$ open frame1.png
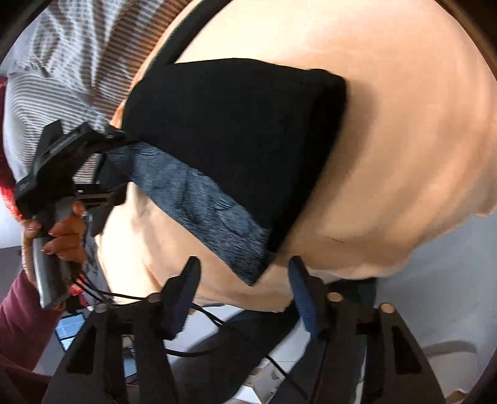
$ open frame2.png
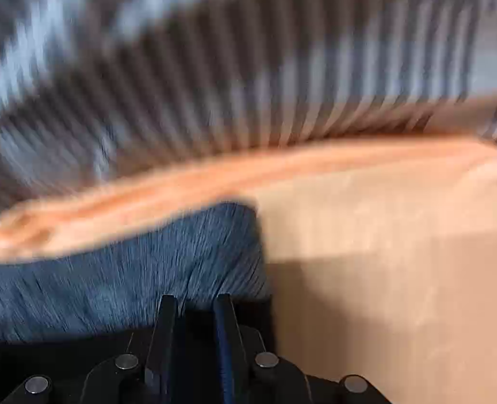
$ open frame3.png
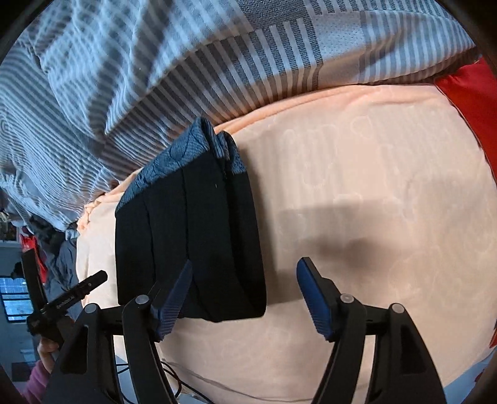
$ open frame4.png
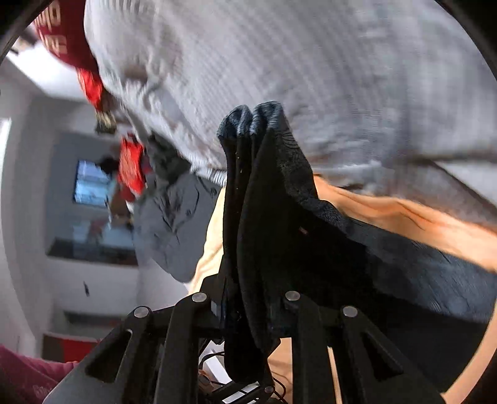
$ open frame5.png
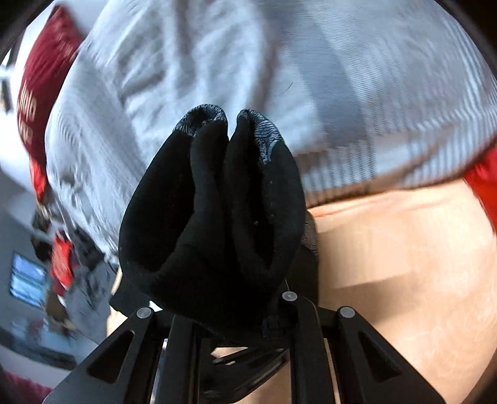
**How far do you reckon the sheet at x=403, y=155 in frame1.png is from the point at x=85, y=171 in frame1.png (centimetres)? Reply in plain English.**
roughly 80.6 cm

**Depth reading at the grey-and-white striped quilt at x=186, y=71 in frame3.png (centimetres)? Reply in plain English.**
Around 15.4 cm.

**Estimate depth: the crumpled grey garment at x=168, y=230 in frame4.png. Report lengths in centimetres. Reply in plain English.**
The depth is 71.1 cm.

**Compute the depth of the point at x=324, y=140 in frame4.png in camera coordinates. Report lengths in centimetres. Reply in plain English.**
The camera is 21.1 cm from the point at x=324, y=140 in frame4.png.

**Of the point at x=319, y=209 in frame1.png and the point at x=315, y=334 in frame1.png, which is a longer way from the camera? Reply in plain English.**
The point at x=319, y=209 in frame1.png lies farther out.

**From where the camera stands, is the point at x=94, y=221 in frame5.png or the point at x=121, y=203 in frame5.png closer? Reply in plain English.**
The closer one is the point at x=121, y=203 in frame5.png.

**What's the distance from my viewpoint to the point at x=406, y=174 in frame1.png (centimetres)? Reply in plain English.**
Its depth is about 7.1 cm.

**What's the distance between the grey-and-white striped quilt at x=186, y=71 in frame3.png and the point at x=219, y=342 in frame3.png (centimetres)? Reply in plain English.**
31.6 cm or so.

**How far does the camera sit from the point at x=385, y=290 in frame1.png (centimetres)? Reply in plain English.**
Roughly 47.0 cm from the viewpoint.

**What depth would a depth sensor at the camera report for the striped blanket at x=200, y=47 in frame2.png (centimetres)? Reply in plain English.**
11.5 cm from the camera.

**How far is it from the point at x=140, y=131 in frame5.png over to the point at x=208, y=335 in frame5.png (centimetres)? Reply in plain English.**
They're about 33.9 cm apart.

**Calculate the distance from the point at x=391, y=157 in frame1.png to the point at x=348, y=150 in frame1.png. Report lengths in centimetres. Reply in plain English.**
That's roughly 2.5 cm.

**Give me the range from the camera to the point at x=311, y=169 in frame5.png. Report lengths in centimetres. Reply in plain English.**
23.0 cm.

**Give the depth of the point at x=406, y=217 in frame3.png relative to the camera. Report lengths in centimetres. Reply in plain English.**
Depth: 13.9 cm.

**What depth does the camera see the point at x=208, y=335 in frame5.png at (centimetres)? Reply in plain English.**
Around 6.4 cm.

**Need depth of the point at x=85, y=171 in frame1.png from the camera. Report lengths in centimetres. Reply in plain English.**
Maybe 50.5 cm.

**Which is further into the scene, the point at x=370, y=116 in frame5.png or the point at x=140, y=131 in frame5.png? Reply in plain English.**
It's the point at x=140, y=131 in frame5.png.

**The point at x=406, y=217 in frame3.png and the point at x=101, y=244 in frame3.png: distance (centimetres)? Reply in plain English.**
58.3 cm or so.

